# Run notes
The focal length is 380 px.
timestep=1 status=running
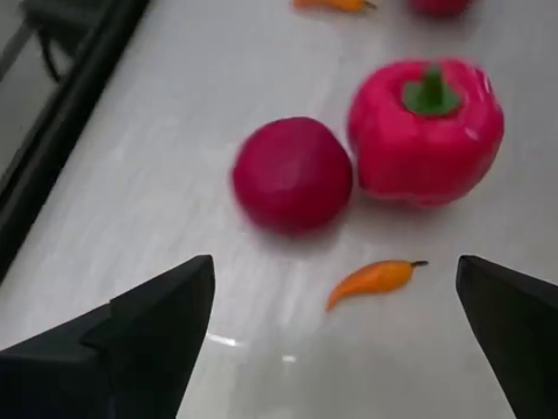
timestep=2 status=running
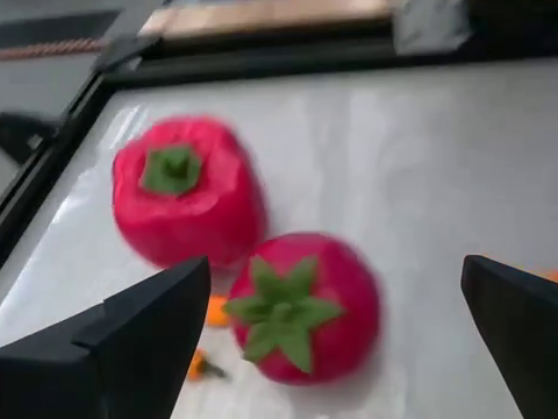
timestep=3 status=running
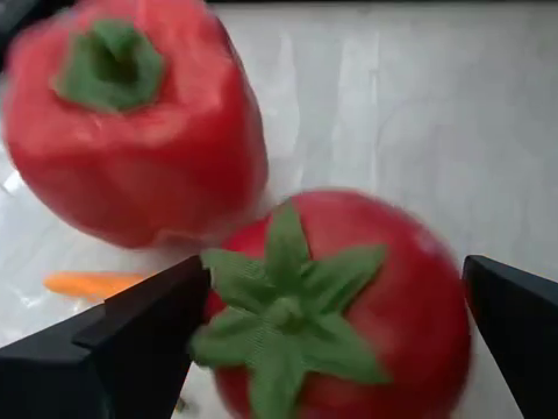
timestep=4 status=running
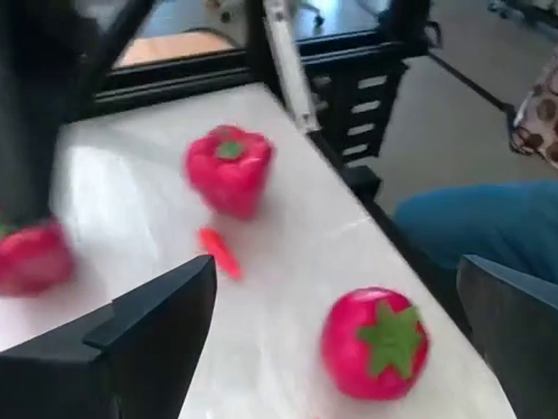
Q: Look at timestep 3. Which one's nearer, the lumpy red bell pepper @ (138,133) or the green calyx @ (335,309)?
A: the green calyx
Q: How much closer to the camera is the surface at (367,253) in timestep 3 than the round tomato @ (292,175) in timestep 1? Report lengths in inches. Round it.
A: 4 inches
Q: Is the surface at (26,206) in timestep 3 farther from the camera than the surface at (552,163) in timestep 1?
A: no
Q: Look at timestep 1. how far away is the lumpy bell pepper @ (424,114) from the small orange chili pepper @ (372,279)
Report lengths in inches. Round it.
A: 4 inches
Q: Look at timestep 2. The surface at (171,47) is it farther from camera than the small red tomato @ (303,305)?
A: yes
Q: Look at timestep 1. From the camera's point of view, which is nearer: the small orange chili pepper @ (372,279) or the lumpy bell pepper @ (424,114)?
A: the lumpy bell pepper
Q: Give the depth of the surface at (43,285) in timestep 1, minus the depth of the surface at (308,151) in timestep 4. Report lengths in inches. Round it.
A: -7 inches
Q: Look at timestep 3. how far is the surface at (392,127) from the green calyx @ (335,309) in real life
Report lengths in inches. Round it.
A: 5 inches
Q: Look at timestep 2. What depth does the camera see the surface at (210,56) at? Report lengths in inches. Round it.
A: 14 inches
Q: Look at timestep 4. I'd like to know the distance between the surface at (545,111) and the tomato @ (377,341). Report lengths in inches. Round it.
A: 62 inches
